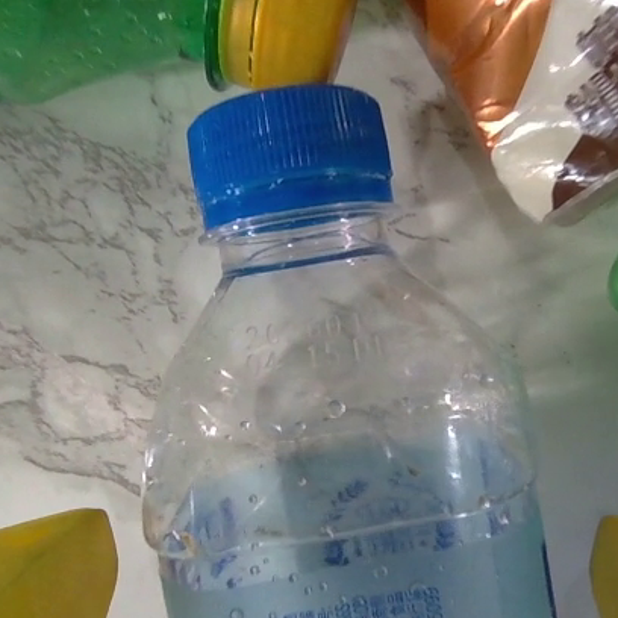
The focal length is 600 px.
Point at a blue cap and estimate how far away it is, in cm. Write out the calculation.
Pixel: (288, 149)
Edge pixels: (192, 166), (385, 137)
Size in the image = √((385 − 192)² + (166 − 137)²) = 195 px
Real size ≈ 3.0 cm
Depth = focal length × real size / size in the image = 600 × 3.0 / 195 = 9.2 cm
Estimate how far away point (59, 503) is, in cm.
12.8
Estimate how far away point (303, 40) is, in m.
0.086
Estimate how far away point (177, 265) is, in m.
0.126
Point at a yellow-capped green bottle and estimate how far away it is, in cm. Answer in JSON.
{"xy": [9, 21], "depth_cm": 8.4}
